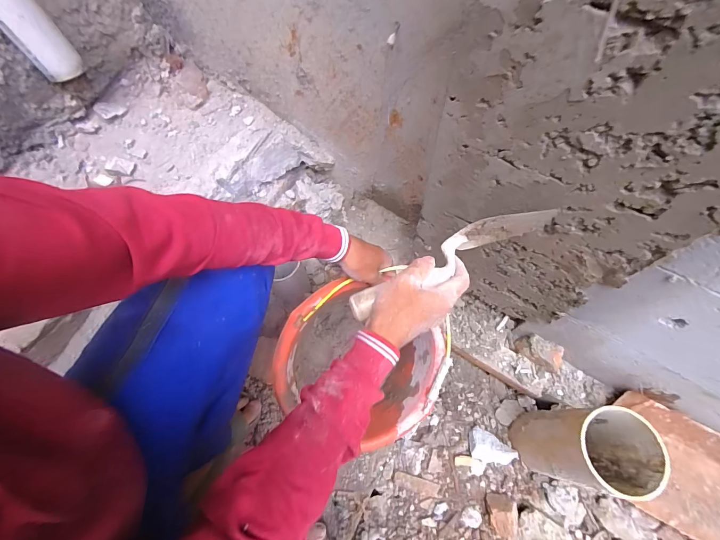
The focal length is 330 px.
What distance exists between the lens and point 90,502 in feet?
0.787

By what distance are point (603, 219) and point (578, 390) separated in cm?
48.9

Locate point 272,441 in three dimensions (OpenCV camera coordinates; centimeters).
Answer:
(-8.6, 16.9, 32.7)

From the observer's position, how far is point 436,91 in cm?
51.8

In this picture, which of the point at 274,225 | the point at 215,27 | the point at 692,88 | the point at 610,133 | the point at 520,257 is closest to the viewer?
the point at 692,88

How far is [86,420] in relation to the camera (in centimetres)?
29.5

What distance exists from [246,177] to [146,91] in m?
0.332

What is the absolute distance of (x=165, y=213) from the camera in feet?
1.109

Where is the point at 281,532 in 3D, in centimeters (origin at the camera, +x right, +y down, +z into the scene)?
(-6.7, 22.3, 28.2)

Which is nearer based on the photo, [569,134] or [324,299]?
[569,134]

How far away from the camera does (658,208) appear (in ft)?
1.123

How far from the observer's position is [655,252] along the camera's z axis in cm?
38.8

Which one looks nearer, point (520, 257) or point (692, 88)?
point (692, 88)

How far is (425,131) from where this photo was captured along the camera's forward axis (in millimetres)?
600

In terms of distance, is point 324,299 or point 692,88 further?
point 324,299

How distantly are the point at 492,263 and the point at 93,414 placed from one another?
57.2cm

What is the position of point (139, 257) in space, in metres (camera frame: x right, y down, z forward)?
(-0.207, -0.012, 0.312)

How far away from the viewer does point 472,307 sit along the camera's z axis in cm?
74.5

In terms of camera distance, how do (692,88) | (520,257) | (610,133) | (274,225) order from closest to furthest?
1. (692,88)
2. (610,133)
3. (274,225)
4. (520,257)

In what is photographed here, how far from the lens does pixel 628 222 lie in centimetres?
37.5

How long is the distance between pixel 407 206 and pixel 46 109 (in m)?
0.807

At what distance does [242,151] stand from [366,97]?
0.324 m

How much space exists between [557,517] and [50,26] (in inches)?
51.23
